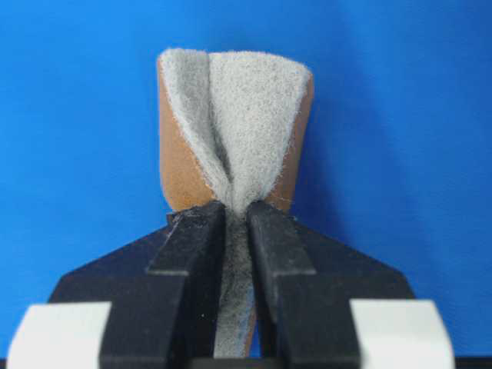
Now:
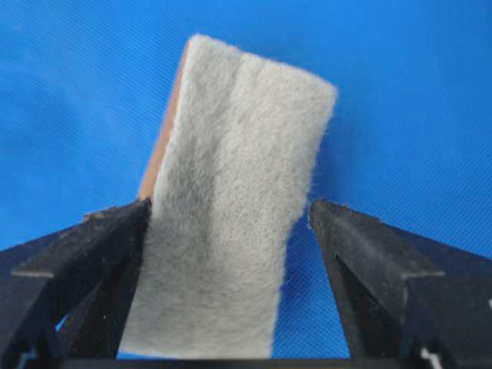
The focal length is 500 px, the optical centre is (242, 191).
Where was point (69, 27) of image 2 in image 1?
out of view
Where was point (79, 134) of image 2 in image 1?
out of view
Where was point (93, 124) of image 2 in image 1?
out of view
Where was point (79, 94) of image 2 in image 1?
out of view
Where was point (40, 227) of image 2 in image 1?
out of view
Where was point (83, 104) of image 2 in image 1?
out of view
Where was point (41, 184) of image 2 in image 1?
out of view
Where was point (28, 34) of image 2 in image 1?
out of view
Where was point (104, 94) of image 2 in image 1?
out of view
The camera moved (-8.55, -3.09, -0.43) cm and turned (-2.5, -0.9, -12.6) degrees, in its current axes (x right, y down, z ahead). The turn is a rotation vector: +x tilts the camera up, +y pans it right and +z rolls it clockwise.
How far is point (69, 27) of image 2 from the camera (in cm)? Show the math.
In image 1: out of view, so can't triangulate
Depth ≈ 21.5 cm
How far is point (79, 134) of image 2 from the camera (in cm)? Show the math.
In image 1: out of view, so can't triangulate
Depth ≈ 20.8 cm
